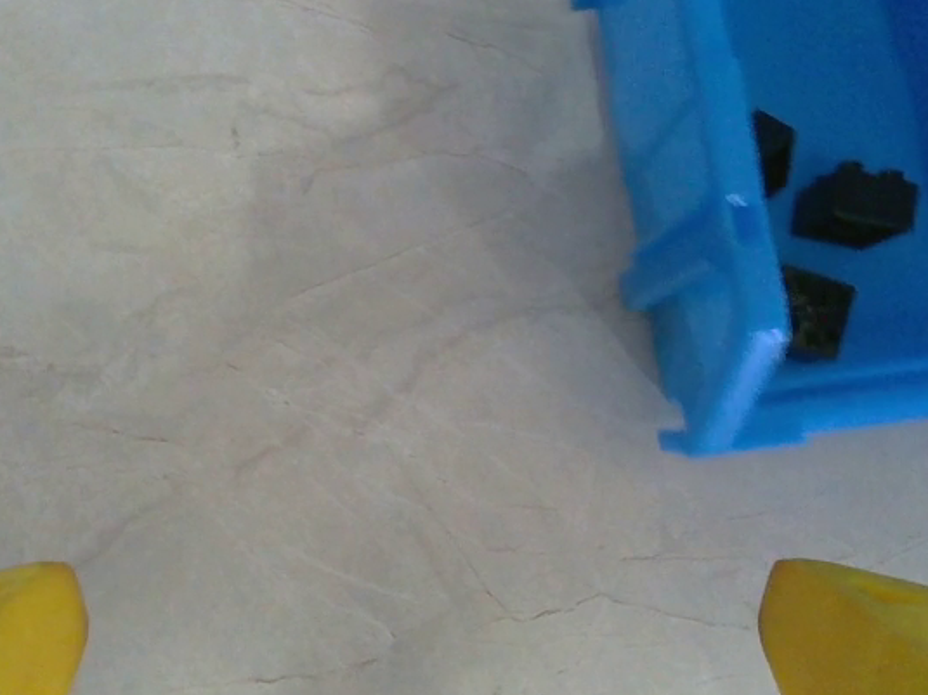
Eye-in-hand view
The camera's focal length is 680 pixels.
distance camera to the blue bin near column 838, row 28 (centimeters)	32.0
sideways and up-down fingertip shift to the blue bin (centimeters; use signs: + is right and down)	(+20.1, -6.6)
